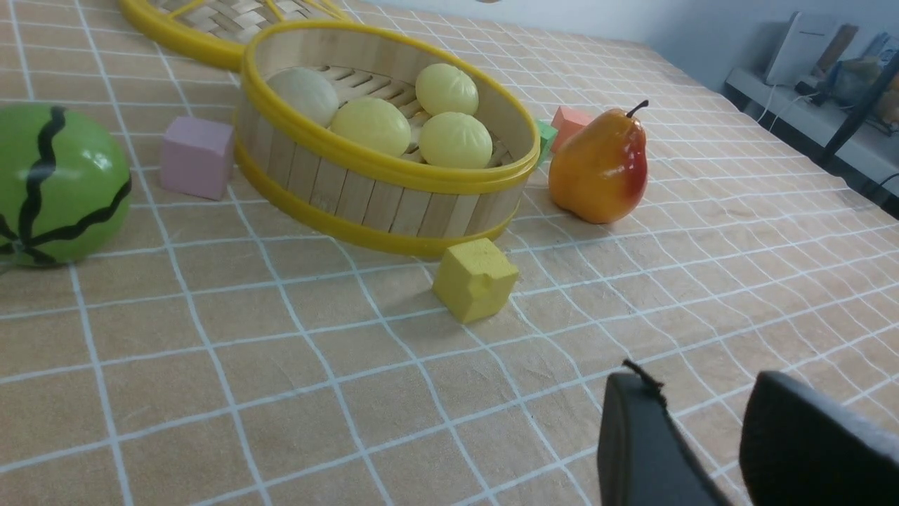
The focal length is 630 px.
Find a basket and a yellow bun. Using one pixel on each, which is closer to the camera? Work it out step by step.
Basket: at (395, 204), depth ≈ 39.9 cm
Yellow bun: at (454, 139), depth ≈ 45.6 cm
Depths: 39.9 < 45.6
Closer to the camera: basket
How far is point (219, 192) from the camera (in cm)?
39.5
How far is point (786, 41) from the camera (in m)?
1.384
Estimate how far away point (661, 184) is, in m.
0.659
